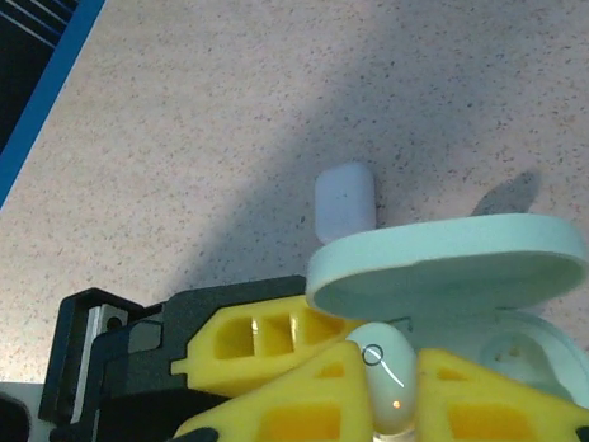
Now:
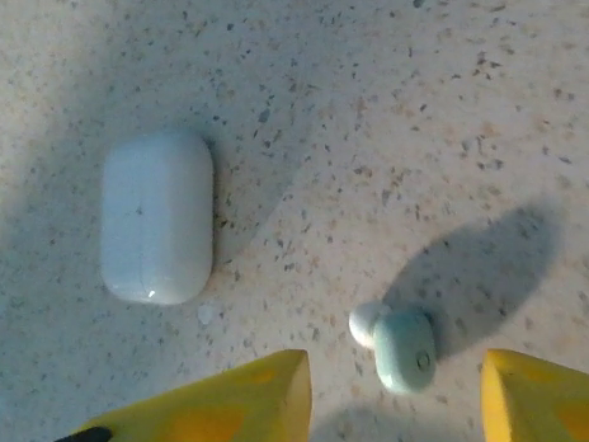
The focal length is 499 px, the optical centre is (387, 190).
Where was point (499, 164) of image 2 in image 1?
[512, 159]
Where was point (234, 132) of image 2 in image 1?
[381, 166]
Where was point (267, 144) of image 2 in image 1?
[400, 168]
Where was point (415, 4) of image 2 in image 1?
[468, 106]
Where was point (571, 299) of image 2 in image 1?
[547, 201]
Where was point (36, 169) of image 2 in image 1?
[242, 204]
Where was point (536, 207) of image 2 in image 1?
[529, 171]
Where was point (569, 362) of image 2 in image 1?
[550, 223]
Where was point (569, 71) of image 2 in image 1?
[534, 123]
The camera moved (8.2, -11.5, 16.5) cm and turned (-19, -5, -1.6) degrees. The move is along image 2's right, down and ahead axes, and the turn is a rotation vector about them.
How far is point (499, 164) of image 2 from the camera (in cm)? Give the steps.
Same point in image 1: (512, 159)
Lens distortion: small
With the camera's turn undone = (512, 159) rotated by (19, 5, 1.6) degrees = (575, -16)
Shift in y = -16 - 164 = -180 px
Pixels from centre = -16 - 190 = -206 px
Depth = (focal length * move down - pixels from centre * move ahead) / shift = (499 * (-11.5) - (-206) * 16.5) / (-180) = (-5738.5 - (-3399)) / (-180) = -2339.5 / (-180) = 13.0 cm
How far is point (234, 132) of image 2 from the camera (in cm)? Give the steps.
Same point in image 1: (381, 166)
Lens distortion: small
With the camera's turn undone = (381, 166) rotated by (19, 5, 1.6) degrees = (429, -9)
Shift in x = 429 - 234 = 195 px
Pixels from centre = 429 - 387 = 42 px
Depth = (focal length * move right - pixels from centre * move ahead) / shift = (499 * 8.2 - 42 * 16.5) / 195 = (4091.8 - 693) / 195 = 3398.8 / 195 = 17.4 cm
